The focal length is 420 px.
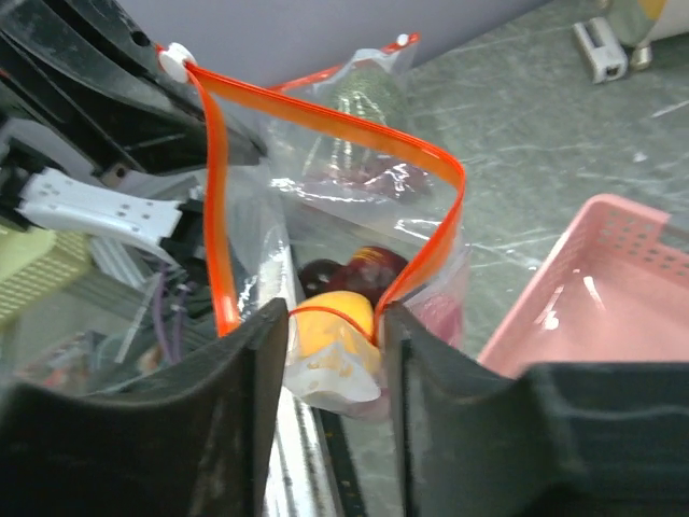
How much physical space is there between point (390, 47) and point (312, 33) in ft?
0.42

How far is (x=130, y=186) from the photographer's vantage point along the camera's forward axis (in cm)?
73.2

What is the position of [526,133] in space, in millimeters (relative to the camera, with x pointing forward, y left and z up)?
(558, -231, 162)

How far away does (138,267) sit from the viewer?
1.21 metres

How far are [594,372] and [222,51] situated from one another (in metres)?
0.69

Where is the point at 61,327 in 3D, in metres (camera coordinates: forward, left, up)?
(1.503, 1.044, -0.260)

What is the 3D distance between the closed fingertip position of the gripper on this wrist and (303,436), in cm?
36.7

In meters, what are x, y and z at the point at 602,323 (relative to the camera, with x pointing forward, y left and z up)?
(0.421, -0.250, -0.068)

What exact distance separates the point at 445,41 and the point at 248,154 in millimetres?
603

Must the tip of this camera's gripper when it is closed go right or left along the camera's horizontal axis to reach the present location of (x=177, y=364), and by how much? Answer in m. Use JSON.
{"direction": "left", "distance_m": 0.033}

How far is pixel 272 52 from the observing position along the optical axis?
633 millimetres

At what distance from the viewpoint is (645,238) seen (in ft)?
1.30

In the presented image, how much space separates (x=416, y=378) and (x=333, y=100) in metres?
0.51

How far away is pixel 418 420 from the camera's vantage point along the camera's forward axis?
7.8cm

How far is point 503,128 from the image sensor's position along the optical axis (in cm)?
57.4

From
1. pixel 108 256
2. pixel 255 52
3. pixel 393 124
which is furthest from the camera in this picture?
pixel 108 256

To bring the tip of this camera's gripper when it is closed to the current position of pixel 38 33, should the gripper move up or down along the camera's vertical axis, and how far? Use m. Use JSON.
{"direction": "up", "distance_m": 0.114}

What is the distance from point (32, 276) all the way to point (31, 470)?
77.2 cm

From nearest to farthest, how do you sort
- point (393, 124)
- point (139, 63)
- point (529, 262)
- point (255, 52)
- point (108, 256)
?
1. point (139, 63)
2. point (529, 262)
3. point (393, 124)
4. point (255, 52)
5. point (108, 256)

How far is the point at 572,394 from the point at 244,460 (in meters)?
0.07

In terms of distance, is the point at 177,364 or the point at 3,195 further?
the point at 3,195

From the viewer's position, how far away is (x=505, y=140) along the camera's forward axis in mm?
563

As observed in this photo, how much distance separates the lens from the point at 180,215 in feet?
1.53

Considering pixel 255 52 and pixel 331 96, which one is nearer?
pixel 331 96

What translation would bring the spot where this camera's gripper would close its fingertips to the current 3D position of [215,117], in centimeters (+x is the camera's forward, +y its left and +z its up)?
(4.9, 6.1, 8.2)

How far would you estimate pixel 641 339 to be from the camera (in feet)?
1.32

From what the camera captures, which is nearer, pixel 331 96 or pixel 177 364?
pixel 177 364
